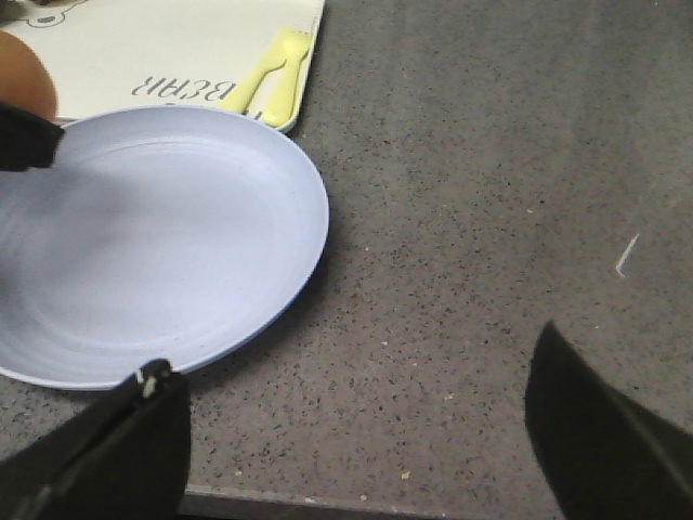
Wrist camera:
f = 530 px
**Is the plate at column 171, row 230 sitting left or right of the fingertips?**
Left.

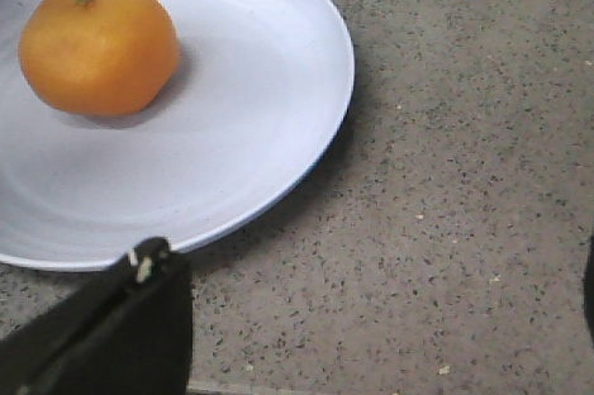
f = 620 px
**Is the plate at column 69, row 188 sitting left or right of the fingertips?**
Left.

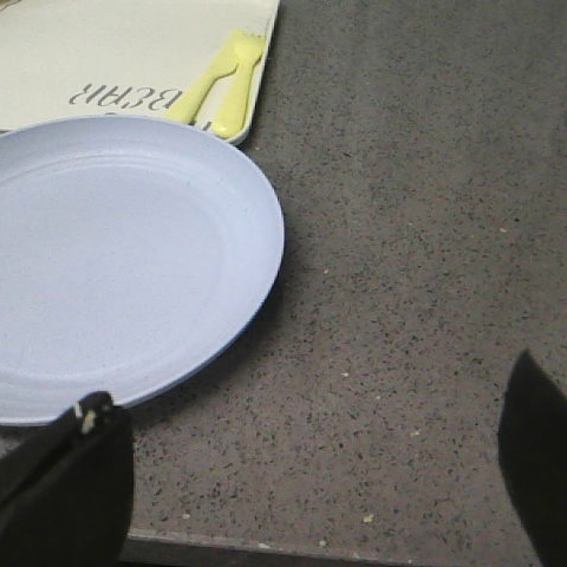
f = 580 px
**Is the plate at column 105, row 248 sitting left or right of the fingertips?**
Left.

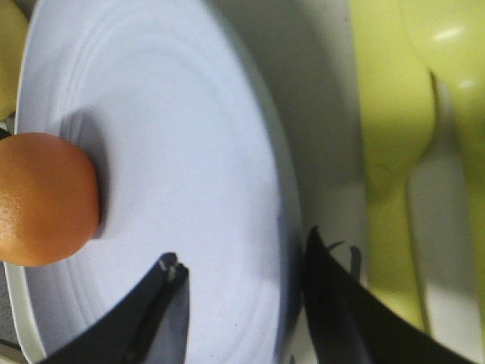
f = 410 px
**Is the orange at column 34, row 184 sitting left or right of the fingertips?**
Left.

